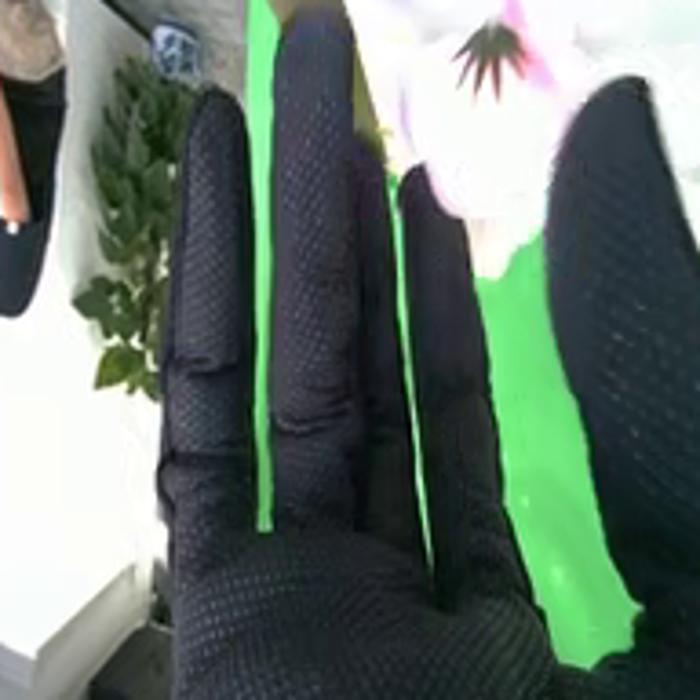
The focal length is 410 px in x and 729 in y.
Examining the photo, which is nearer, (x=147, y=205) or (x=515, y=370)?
(x=515, y=370)

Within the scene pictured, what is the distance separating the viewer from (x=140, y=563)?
3446 mm

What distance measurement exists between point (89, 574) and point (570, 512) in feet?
10.05

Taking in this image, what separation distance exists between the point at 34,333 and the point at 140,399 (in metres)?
0.86

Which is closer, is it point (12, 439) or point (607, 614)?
point (607, 614)

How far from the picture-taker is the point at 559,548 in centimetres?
113.1

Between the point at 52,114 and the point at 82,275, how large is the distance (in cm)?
123.8

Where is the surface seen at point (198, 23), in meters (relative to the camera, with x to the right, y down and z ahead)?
(-0.945, -1.149, 2.551)

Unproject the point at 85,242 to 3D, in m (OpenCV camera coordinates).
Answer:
(-1.644, -0.378, 2.566)

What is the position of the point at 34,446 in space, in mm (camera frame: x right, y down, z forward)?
(-1947, 334, 2566)

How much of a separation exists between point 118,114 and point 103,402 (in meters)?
1.11

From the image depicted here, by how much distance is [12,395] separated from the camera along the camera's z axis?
8.319ft

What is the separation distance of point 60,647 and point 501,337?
9.897 feet

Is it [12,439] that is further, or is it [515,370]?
[12,439]

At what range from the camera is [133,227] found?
258.2cm

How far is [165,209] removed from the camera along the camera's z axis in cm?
265.4

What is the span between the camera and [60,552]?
267.1 centimetres

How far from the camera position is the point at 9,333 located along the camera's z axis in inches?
98.40

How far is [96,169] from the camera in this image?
2.54m

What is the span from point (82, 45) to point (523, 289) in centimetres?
254.7

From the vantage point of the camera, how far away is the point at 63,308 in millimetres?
2514
